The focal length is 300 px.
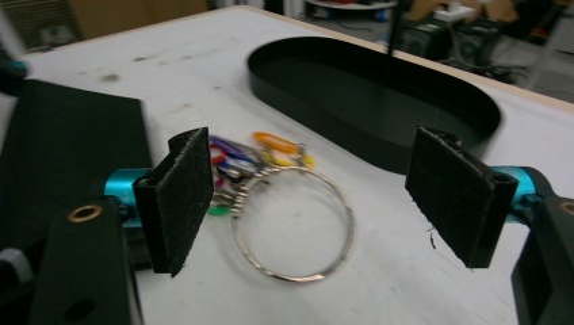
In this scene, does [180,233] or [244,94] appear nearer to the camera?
[180,233]

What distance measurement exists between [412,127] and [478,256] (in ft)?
0.803

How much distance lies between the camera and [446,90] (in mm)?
327

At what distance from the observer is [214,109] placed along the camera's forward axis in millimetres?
335

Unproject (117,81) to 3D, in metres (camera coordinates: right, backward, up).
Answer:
(-0.227, -0.391, 0.107)

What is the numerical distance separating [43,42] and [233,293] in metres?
2.301

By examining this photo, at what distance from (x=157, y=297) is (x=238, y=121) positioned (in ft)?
0.622

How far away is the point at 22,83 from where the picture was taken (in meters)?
0.249

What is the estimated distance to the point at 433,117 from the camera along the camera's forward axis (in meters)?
0.314

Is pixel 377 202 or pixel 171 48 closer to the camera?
pixel 377 202

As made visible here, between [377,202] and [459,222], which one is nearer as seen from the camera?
[459,222]

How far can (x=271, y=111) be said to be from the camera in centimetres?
32.8

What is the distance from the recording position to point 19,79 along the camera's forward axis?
251mm

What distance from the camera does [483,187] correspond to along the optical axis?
73mm

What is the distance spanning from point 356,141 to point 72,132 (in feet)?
0.746

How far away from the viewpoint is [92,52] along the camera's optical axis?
0.471 m

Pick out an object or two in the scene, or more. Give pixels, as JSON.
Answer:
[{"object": "key ring", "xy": [349, 220]}]

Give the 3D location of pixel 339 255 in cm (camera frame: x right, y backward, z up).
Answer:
(3.4, -19.5, -6.2)
